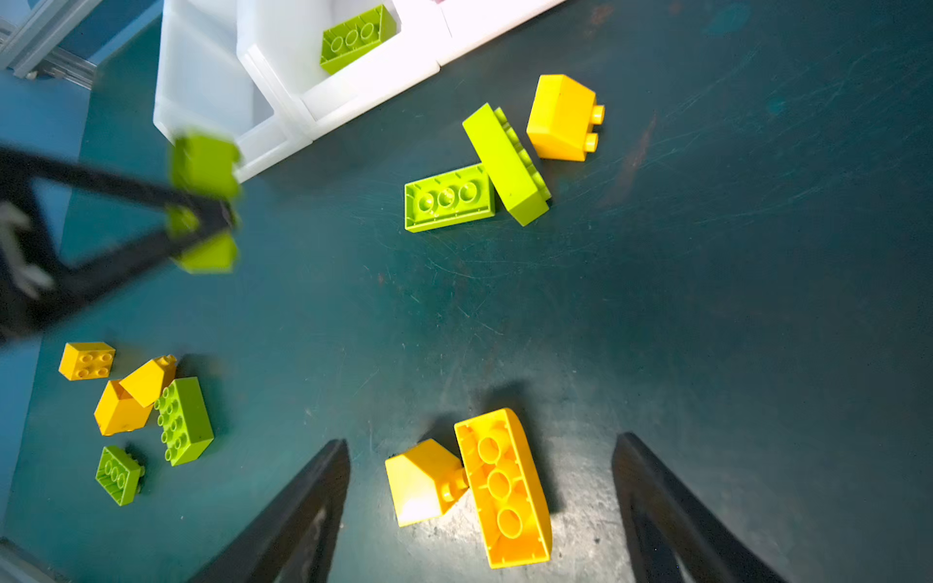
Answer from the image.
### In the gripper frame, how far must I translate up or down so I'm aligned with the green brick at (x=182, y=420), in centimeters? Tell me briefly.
Move the gripper 14.9 centimeters down.

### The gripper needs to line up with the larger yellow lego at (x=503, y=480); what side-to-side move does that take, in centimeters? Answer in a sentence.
The left-right offset of the larger yellow lego at (x=503, y=480) with respect to the end effector is 1.5 centimeters to the right.

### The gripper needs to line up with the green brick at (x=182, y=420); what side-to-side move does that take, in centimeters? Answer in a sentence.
The left-right offset of the green brick at (x=182, y=420) with respect to the end effector is 26.0 centimeters to the left.

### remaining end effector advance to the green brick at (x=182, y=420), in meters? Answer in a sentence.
For the fingertips to be even with the green brick at (x=182, y=420), the arm must advance 0.146 meters.

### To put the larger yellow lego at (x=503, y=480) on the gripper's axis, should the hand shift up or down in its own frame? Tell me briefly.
Shift down.

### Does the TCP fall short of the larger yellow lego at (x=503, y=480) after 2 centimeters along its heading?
Yes.

